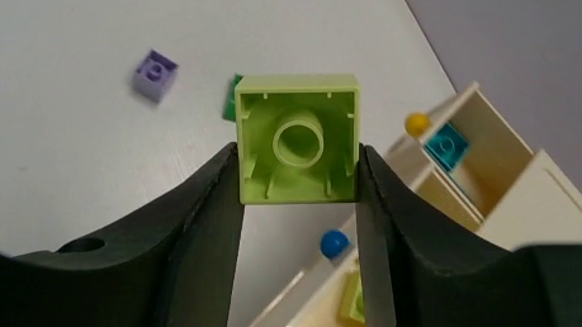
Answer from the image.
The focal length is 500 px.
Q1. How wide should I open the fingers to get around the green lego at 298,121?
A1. approximately 3.4 centimeters

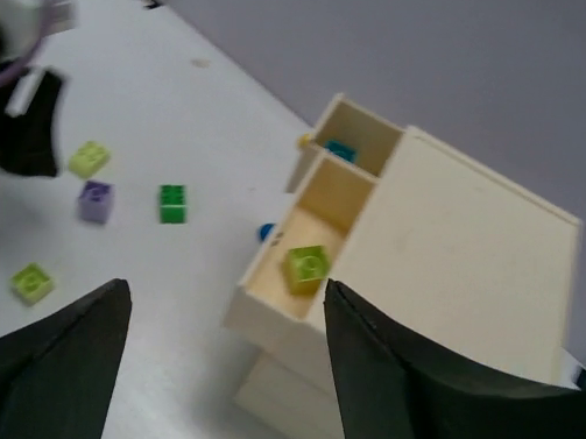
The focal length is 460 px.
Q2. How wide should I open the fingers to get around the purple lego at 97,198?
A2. approximately 3.8 centimeters

